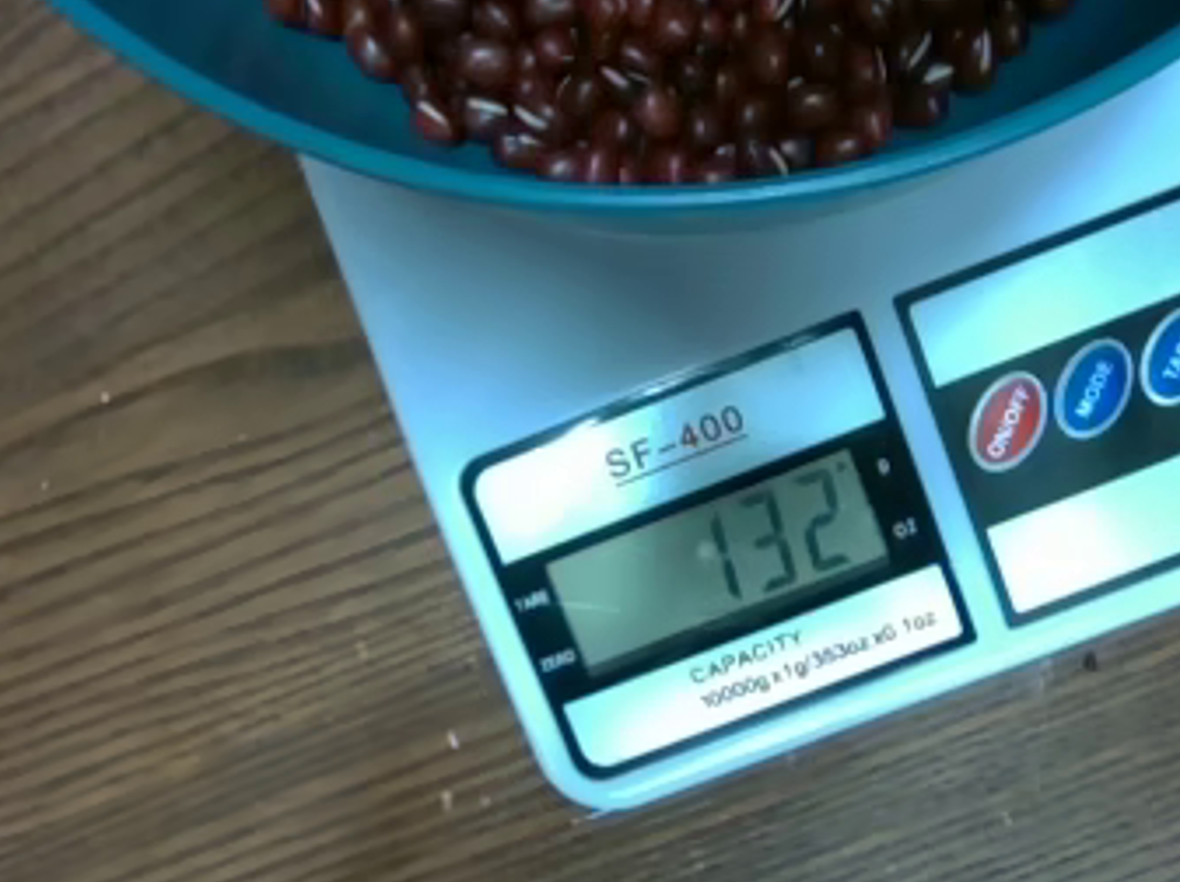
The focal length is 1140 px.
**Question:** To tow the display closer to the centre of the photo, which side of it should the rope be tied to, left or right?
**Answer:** left

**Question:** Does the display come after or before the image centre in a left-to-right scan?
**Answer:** after

